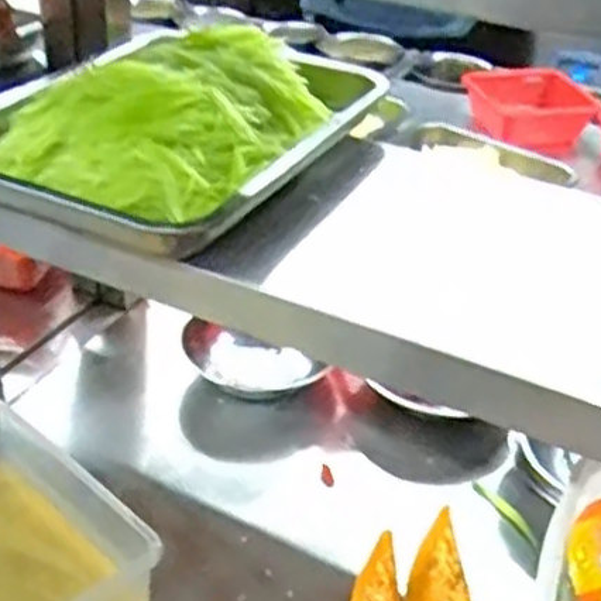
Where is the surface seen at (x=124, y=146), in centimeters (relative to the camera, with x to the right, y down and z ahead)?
(-12.8, -11.2, 67.6)

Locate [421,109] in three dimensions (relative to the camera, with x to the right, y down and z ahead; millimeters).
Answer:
(228, -361, 1810)

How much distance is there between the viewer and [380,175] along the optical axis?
846mm

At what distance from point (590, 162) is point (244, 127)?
1.027 metres

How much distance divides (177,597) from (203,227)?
12.58 inches

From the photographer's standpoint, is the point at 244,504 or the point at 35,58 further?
the point at 35,58

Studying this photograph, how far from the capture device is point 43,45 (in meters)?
0.971

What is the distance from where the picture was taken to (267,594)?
2.402ft

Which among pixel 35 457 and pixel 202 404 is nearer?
pixel 35 457

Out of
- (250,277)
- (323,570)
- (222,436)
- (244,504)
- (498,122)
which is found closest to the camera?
(250,277)

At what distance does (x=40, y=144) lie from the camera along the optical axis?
0.707 meters

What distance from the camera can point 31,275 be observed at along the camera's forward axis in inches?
40.89

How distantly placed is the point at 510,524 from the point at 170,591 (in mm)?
327

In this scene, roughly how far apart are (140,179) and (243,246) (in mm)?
87

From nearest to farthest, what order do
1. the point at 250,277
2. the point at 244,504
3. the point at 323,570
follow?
the point at 250,277
the point at 323,570
the point at 244,504

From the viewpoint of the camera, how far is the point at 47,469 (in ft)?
2.530

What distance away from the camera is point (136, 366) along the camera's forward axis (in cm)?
103.3

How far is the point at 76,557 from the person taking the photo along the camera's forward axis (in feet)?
2.419

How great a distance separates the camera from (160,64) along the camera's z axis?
0.743m

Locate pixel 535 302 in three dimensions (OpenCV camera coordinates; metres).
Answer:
(0.205, 0.003, 0.825)

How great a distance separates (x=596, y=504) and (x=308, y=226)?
317mm

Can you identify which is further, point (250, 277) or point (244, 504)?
point (244, 504)

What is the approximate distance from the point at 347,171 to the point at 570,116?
952 millimetres
